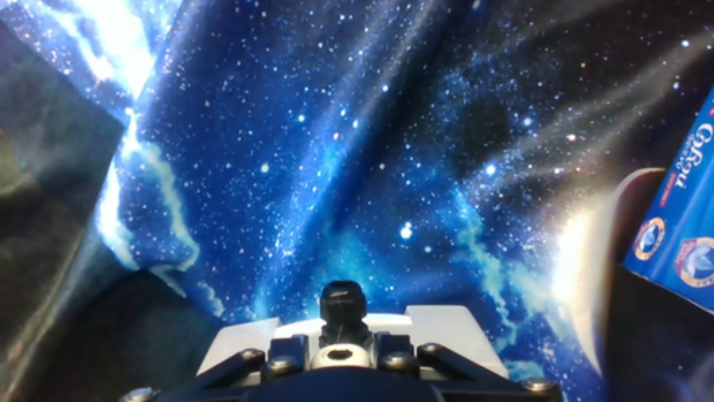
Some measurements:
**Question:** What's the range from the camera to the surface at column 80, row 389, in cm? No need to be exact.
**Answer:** 39 cm or so.

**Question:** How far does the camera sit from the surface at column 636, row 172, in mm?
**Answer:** I'd estimate 338 mm.

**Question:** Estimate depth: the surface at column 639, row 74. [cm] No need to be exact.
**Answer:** Looks like 34 cm.

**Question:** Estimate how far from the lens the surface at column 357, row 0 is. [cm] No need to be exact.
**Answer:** I'd estimate 36 cm.

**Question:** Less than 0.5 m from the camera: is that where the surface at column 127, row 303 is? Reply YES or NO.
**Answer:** YES

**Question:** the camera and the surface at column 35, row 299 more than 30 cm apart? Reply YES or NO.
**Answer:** YES

